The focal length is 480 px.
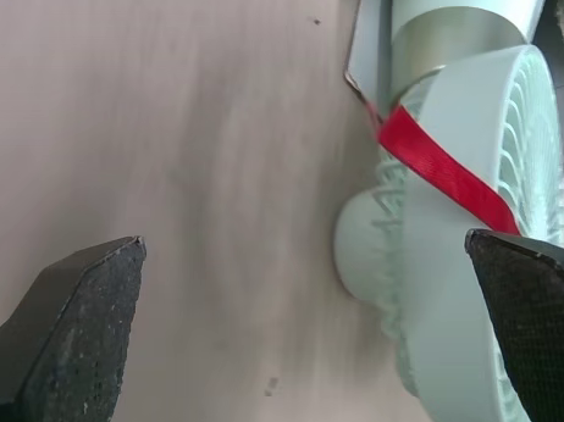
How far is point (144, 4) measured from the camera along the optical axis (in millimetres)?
129

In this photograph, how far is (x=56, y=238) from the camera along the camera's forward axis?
0.342 ft

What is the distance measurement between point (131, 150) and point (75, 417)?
72 mm

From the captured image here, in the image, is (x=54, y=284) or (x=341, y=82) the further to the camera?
(x=341, y=82)

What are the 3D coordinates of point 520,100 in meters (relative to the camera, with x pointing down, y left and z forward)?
(-0.038, -0.083, 0.165)

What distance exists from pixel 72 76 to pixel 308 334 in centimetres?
11.4

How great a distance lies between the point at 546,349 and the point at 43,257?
0.097 m

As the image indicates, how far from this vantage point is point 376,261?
0.175 m

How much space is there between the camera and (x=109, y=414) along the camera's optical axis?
0.080 m

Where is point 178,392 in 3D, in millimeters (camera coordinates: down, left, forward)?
(48, 28, 127)

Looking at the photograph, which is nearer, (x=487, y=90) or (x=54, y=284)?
(x=54, y=284)

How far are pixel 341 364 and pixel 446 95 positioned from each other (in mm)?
107

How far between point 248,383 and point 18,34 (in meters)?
0.112

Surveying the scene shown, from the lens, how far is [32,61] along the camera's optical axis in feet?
0.344

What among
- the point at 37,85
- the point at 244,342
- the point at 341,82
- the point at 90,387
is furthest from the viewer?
the point at 341,82

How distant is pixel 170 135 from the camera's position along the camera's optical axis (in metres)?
0.133

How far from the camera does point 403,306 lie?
154mm

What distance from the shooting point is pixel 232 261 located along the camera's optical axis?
148mm

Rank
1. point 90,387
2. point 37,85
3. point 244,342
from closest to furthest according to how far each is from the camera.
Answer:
point 90,387 → point 37,85 → point 244,342

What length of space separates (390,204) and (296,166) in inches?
1.48

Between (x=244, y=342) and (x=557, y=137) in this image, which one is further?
(x=557, y=137)

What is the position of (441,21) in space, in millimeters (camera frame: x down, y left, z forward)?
(-86, -72, 216)

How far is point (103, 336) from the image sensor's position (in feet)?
0.260
